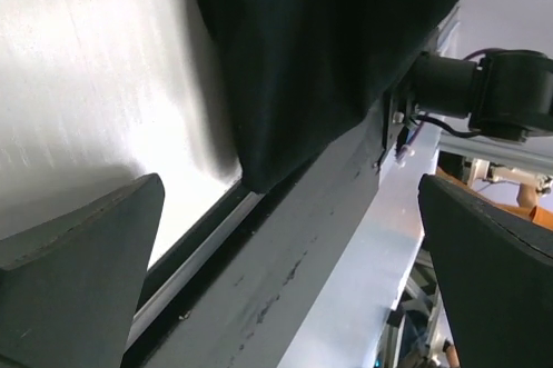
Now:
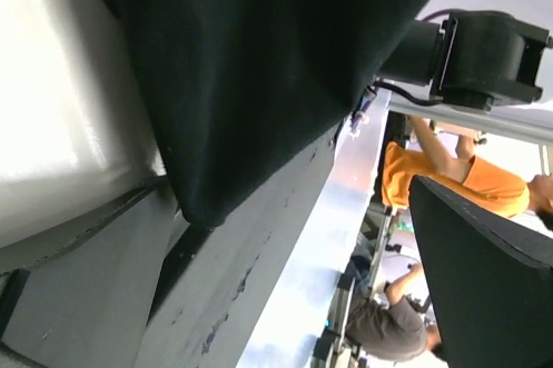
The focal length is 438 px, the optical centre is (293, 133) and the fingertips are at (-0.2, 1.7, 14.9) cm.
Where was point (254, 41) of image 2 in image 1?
[302, 62]
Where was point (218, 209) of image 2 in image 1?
[269, 179]
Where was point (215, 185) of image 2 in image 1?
[270, 161]
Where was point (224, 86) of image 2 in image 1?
[280, 92]
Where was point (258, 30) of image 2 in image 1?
[305, 54]
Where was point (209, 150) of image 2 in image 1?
[269, 137]
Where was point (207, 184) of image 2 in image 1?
[265, 159]
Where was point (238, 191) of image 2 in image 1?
[282, 167]
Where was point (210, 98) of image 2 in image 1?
[271, 99]
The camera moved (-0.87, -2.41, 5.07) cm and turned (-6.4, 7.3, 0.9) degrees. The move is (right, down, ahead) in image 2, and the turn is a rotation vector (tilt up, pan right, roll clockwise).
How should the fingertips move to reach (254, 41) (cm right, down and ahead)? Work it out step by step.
Match in image 1: (302, 62)
Lens distortion: small
With the camera's turn undone = (302, 62) rotated by (6.4, -7.3, -0.9) degrees = (244, 10)
Parallax in y = 10 - 41 = -31 px
Pixels from centre = 10 - 133 = -123 px
Depth = (focal length * move down - pixels from centre * move ahead) / parallax = (438 * (-2.41) - (-123) * 5.07) / (-31) = (-1055.58 - (-623.61)) / (-31) = -431.97 / (-31) = 13.9 cm
Right of the camera = (x - centre x) * depth / focal length = (254 - 293) * 13.9 / 438 = -1.2 cm
Down from the camera = (y - centre y) * depth / focal length = (41 - 133) * 13.9 / 438 = -2.9 cm
From the fingertips = (right, down, depth) - fingertips = (-1.2, -2.9, 13.9) - (-0.2, 1.7, 14.9) = (-1.0, -4.6, -1.0) cm
Between the fingers? no
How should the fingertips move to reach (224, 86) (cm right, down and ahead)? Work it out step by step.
Match in image 1: (280, 92)
Lens distortion: small
With the camera's turn undone = (280, 92) rotated by (6.4, -7.3, -0.9) degrees = (222, 42)
Parallax in y = 42 - 86 = -44 px
Pixels from centre = 42 - 133 = -91 px
Depth = (focal length * move down - pixels from centre * move ahead) / parallax = (438 * (-2.41) - (-91) * 5.07) / (-44) = (-1055.58 - (-461.37)) / (-44) = -594.21 / (-44) = 13.5 cm
Right of the camera = (x - centre x) * depth / focal length = (224 - 293) * 13.5 / 438 = -2.1 cm
Down from the camera = (y - centre y) * depth / focal length = (86 - 133) * 13.5 / 438 = -1.4 cm
From the fingertips = (right, down, depth) - fingertips = (-2.1, -1.4, 13.5) - (-0.2, 1.7, 14.9) = (-1.9, -3.1, -1.4) cm
Between the fingers? no
